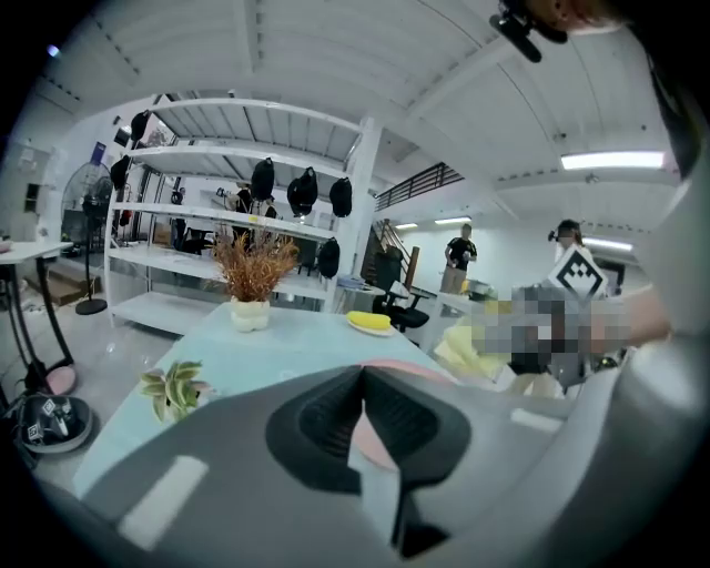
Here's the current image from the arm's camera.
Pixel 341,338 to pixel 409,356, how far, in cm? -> That's roughly 20.5 cm.
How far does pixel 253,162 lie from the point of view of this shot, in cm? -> 89.6 cm.
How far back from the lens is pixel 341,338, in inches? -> The depth is 18.5 in.
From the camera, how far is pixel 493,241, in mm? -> 3216 mm from the camera.
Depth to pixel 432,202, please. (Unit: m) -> Estimated at 4.110 m.
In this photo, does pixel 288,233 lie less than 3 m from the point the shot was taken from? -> yes
